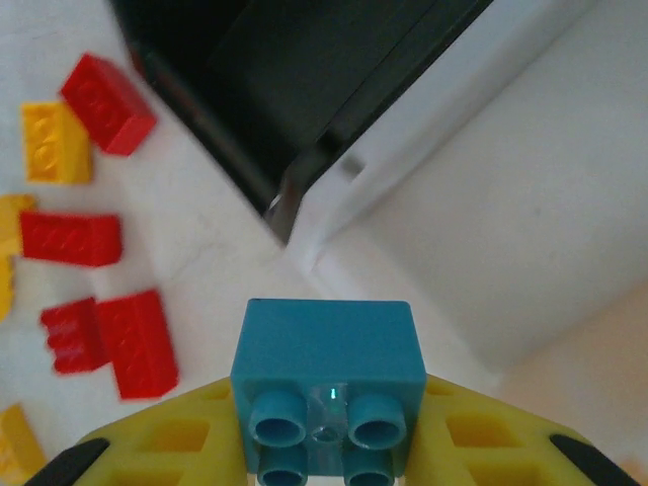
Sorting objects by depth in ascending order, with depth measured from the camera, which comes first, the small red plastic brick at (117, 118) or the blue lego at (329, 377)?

The blue lego

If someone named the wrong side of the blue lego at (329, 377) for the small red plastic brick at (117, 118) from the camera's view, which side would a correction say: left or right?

Left

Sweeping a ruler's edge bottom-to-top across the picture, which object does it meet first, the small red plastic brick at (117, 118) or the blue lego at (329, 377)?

The blue lego

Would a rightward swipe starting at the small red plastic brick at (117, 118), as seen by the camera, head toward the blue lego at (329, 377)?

Yes

